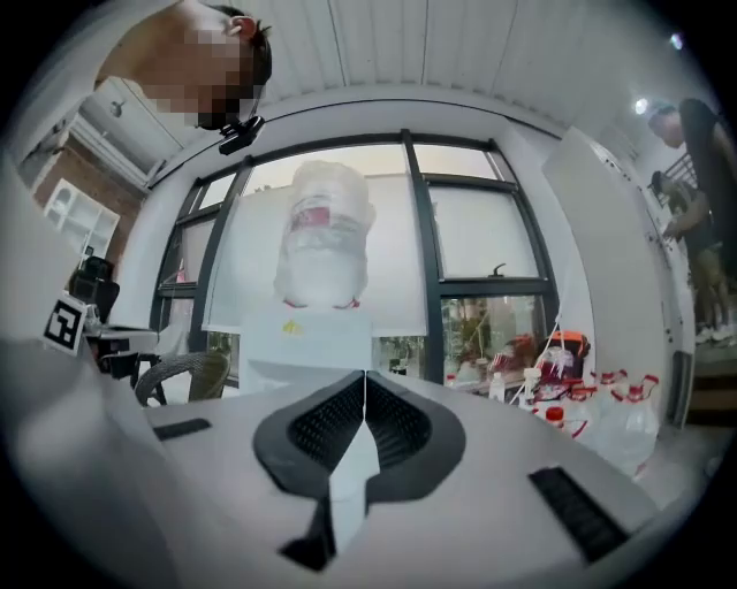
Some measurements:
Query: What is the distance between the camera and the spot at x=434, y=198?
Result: roughly 113 centimeters
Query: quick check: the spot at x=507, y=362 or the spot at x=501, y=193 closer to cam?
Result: the spot at x=507, y=362
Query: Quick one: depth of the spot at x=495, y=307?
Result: roughly 105 centimeters
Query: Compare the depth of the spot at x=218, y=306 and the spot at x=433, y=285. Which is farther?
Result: the spot at x=218, y=306
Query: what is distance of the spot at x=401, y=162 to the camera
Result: roughly 131 centimeters
